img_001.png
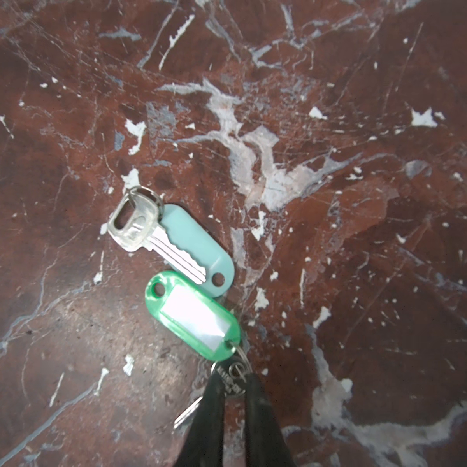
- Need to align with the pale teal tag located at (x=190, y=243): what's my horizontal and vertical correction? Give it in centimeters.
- 1.7 cm to the left, 2.9 cm up.
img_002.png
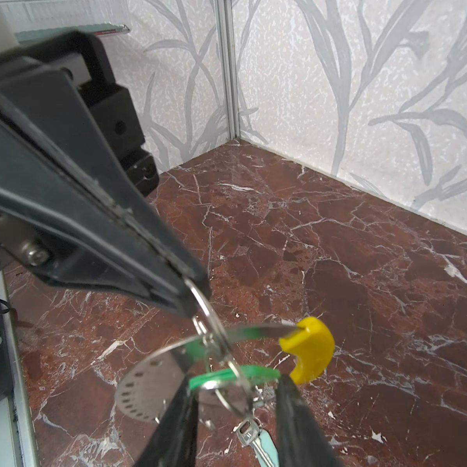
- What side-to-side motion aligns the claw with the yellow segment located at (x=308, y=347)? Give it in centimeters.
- 2.9 cm to the right.
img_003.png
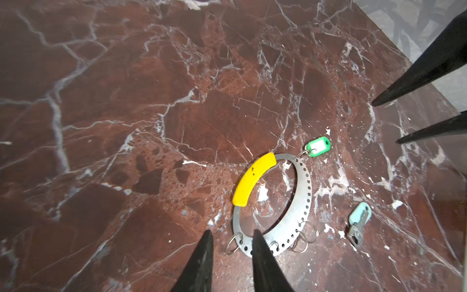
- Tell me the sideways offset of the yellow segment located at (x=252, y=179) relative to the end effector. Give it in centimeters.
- 2.6 cm to the right.
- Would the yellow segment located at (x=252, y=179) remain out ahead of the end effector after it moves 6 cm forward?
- Yes.
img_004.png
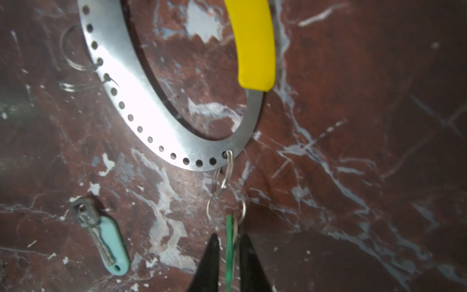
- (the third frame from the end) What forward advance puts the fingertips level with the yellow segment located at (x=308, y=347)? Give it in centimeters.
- Around 0.7 cm.
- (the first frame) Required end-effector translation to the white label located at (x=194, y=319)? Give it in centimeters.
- 1.5 cm to the left, 0.4 cm up, 2.7 cm forward.
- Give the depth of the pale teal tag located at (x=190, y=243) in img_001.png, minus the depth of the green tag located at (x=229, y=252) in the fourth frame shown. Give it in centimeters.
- 4.8 cm.
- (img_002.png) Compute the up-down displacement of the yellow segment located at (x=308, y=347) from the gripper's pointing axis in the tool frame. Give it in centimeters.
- 0.9 cm up.
